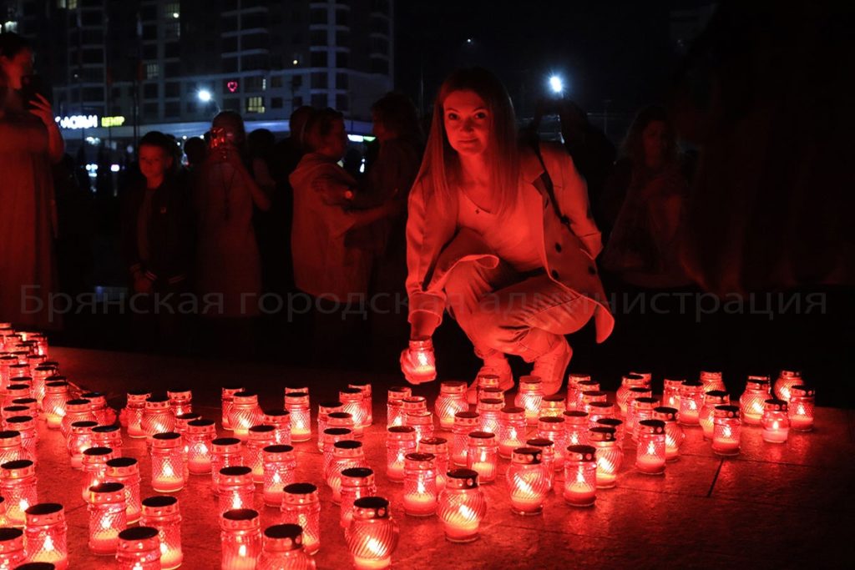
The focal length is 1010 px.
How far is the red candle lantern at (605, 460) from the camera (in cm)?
381.1
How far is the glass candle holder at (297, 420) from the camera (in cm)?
452.7
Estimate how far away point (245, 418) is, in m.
4.484
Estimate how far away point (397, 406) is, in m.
4.480
